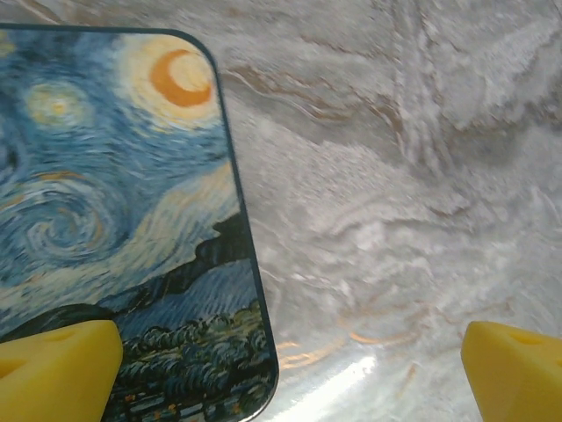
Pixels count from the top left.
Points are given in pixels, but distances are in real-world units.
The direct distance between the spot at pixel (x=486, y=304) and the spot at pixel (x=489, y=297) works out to 0.006 meters.
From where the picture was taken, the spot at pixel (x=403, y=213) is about 0.232 meters away.
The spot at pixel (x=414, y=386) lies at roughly 0.215 meters from the camera.
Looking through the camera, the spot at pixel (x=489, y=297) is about 0.250 meters away.
